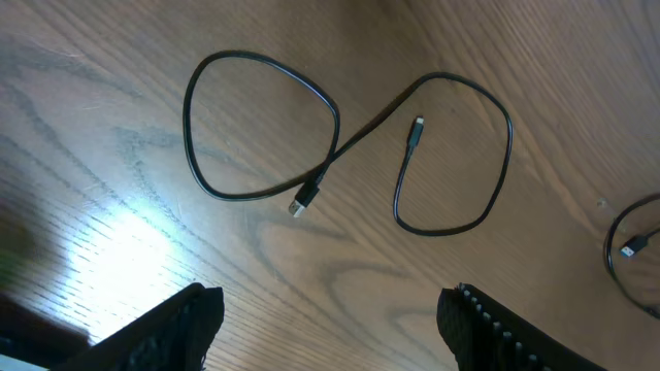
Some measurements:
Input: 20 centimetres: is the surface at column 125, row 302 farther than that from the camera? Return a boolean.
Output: true
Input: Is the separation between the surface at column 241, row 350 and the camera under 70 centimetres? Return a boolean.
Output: true
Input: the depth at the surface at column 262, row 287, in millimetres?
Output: 314
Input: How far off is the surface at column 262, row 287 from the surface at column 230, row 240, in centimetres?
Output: 6
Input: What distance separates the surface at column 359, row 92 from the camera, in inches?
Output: 12
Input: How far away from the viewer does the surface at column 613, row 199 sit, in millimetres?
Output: 444
